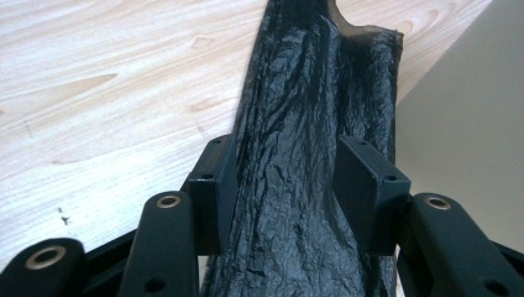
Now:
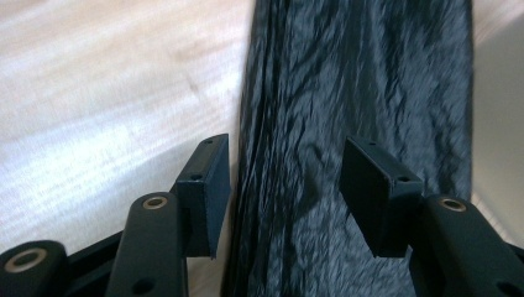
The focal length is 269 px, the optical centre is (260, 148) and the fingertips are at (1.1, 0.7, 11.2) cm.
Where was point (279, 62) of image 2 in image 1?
[258, 111]
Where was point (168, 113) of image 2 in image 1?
[182, 144]
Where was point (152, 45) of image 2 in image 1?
[175, 102]
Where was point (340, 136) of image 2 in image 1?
[296, 161]
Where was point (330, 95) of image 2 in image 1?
[291, 134]
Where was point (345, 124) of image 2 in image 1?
[301, 153]
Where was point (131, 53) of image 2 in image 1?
[162, 107]
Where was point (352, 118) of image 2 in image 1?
[308, 149]
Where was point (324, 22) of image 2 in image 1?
[291, 85]
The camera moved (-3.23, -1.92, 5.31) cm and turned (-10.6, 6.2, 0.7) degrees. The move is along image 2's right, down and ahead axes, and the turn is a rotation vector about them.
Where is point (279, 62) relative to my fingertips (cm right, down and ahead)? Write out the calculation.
Match in image 1: (258, 111)
Lens distortion: small
Corrected for the turn = (258, 111) rotated by (10.6, -6.2, -0.7) degrees = (227, 58)
Shift in x = 227 - 279 = -52 px
Pixels from centre = 227 - 260 = -33 px
Depth = (focal length * move right - pixels from centre * move ahead) / shift = (269 * (-3.23) - (-33) * 5.31) / (-52) = (-868.87 - (-175.23)) / (-52) = -693.64 / (-52) = 13.3 cm
Right of the camera = (x - centre x) * depth / focal length = (279 - 260) * 13.3 / 269 = 0.9 cm
Down from the camera = (y - centre y) * depth / focal length = (62 - 148) * 13.3 / 269 = -4.3 cm
Offset = (right, down, depth) - fingertips = (0.9, -4.3, 13.3) - (1.1, 0.7, 11.2) = (-0.2, -5.0, 2.1) cm
If I closed now, would that point be between the fingertips? no
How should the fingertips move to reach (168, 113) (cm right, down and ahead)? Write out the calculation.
Match in image 1: (182, 144)
Lens distortion: small
Corrected for the turn = (182, 144) rotated by (10.6, -6.2, -0.7) degrees = (147, 94)
Shift in x = 147 - 168 = -21 px
Pixels from centre = 147 - 260 = -113 px
Depth = (focal length * move right - pixels from centre * move ahead) / shift = (269 * (-3.23) - (-113) * 5.31) / (-21) = (-868.87 - (-600.03)) / (-21) = -268.84 / (-21) = 12.8 cm
Right of the camera = (x - centre x) * depth / focal length = (168 - 260) * 12.8 / 269 = -4.4 cm
Down from the camera = (y - centre y) * depth / focal length = (113 - 148) * 12.8 / 269 = -1.7 cm
Offset = (right, down, depth) - fingertips = (-4.4, -1.7, 12.8) - (1.1, 0.7, 11.2) = (-5.5, -2.4, 1.6) cm
If I closed now, would that point be between the fingertips? no
